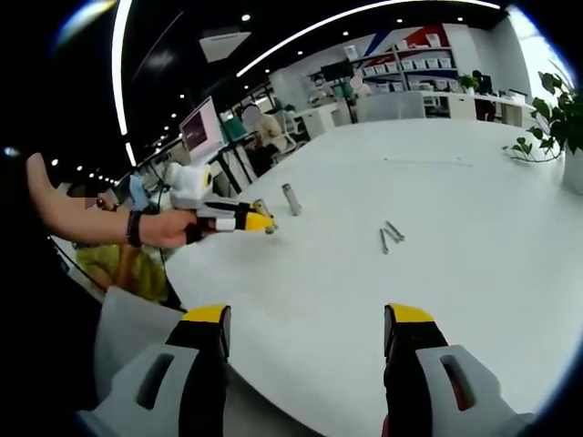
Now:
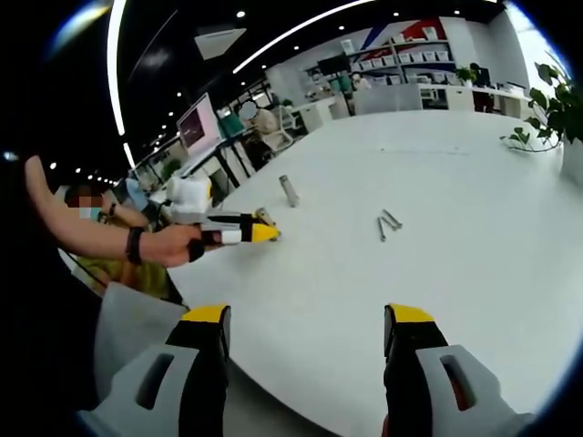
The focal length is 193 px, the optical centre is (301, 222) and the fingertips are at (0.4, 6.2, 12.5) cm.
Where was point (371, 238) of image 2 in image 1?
[373, 250]
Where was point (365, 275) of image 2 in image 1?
[367, 286]
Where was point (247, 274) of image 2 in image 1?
[247, 275]
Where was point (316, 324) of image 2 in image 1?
[316, 331]
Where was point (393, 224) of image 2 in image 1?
[396, 236]
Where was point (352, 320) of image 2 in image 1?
[353, 328]
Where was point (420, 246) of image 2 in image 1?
[422, 258]
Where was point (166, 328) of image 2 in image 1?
[165, 330]
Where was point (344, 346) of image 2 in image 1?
[344, 352]
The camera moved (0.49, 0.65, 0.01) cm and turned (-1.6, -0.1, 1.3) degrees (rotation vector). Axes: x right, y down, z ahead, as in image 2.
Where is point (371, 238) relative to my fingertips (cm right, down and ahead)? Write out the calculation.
Same point in image 1: (373, 250)
Lens distortion: small
With the camera's turn undone = (373, 250) rotated by (1.6, 0.1, -1.3) degrees = (374, 243)
Disparity in y = 243 - 238 = 5 px, too small to triangulate
Depth ≈ 27.1 cm
Right of the camera ≈ 10.2 cm
Down from the camera ≈ 2.4 cm
Offset = (right, down, depth) - fingertips = (10.2, 2.4, 27.1) - (0.4, 6.2, 12.5) = (9.8, -3.8, 14.6) cm
Between the fingers? no
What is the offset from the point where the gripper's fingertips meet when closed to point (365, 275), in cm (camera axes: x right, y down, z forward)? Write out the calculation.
Same point in image 1: (367, 286)
Lens distortion: small
With the camera's turn undone = (367, 286) rotated by (1.6, 0.1, -1.3) degrees = (368, 279)
Disparity in y = 279 - 275 = 4 px, too small to triangulate
Depth ≈ 22.8 cm
Right of the camera ≈ 8.1 cm
Down from the camera ≈ 6.7 cm
Offset = (right, down, depth) - fingertips = (8.1, 6.7, 22.8) - (0.4, 6.2, 12.5) = (7.7, 0.5, 10.3) cm
Between the fingers? no
